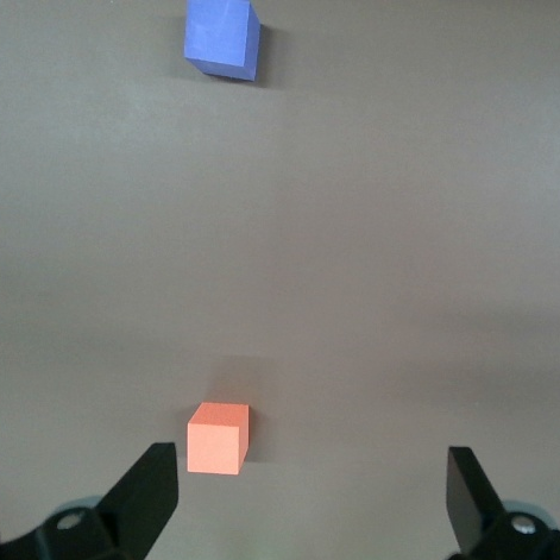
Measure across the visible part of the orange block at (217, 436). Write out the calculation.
Physical size ≈ 8.3 cm
Edges: (216, 473), (219, 403)
Apparent size = √((219 − 216)² + (473 − 403)²) = 70 px
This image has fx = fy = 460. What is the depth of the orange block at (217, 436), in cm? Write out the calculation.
Depth = focal length × physical size / apparent size = 460 × 8.3 / 70 = 54.5 cm
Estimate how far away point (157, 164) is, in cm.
52.7
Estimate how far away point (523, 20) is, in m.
0.503
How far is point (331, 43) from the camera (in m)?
0.505
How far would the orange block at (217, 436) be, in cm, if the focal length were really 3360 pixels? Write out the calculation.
Depth = focal length × physical size / apparent size = 3360 × 8.3 / 70 = 398.4 cm
